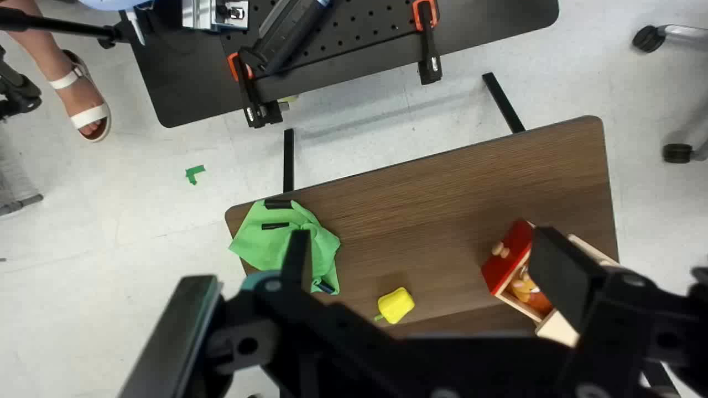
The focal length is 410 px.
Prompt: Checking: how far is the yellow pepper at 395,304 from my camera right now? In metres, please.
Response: 0.696 m

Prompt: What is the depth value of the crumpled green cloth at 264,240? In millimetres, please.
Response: 701 mm

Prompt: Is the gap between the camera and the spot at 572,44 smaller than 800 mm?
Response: Nope

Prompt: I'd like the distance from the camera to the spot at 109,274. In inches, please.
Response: 63.4 in

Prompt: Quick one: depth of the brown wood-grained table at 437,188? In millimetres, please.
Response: 651 mm

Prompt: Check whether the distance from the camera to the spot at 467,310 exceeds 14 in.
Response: Yep

